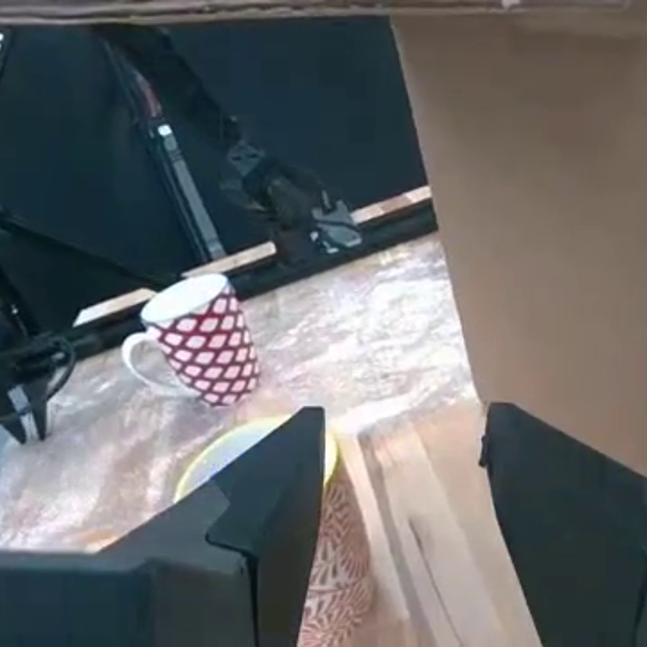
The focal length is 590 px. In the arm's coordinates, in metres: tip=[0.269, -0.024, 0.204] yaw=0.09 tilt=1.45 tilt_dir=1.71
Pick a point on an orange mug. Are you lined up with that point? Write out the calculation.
Orange mug: at (340, 568)
Spot straight below the gripper: below the picture
Offset right in the picture ~ -0.069 m
Offset up in the picture ~ 0.113 m
Picture right, in the arm's axes = (cos(yaw), sin(yaw)) = (cos(0.09), sin(0.09)) = (0.996, 0.090)
Picture up, in the arm's axes = (-sin(yaw), cos(yaw)) = (-0.090, 0.996)
Move = offset right * picture right + offset up * picture up = -0.069 * (0.996, 0.090) + 0.113 * (-0.090, 0.996) = (-0.079, 0.106) m
New position = tip + move = (0.269, -0.024) + (-0.079, 0.106) = (0.190, 0.082) m
Length of the move = sqrt((-0.079)**2 + 0.106**2) = 0.132 m
Lined up (within 0.02 m)? 0.132 >= 0.02, so no
